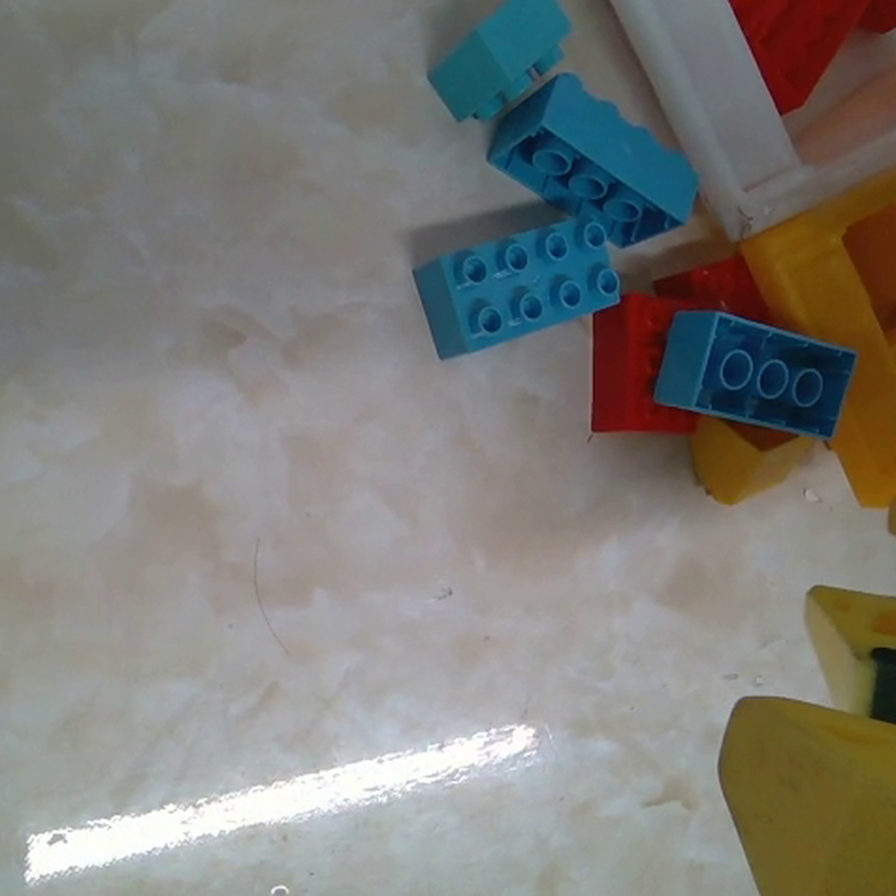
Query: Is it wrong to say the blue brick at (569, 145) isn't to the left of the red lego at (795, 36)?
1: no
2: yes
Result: 2
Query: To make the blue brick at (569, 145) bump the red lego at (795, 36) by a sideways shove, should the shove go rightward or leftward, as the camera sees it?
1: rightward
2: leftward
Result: 1
